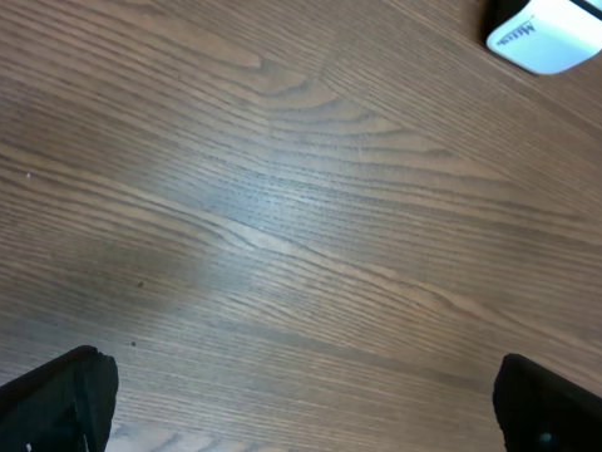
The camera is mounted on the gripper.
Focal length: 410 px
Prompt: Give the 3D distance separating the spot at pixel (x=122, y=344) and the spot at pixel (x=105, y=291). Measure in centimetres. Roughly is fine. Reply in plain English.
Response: The distance from the spot at pixel (x=122, y=344) to the spot at pixel (x=105, y=291) is 4 cm.

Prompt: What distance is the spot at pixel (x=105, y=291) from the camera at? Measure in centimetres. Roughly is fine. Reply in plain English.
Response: The spot at pixel (x=105, y=291) lies at roughly 28 cm from the camera.

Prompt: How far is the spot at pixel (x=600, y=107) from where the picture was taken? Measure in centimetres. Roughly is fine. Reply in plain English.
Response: Relative to the camera, the spot at pixel (x=600, y=107) sits at a depth of 43 cm.

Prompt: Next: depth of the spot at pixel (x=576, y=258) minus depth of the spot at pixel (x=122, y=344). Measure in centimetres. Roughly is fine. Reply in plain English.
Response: The offset in depth of the spot at pixel (x=576, y=258) relative to the spot at pixel (x=122, y=344) is 15 cm.

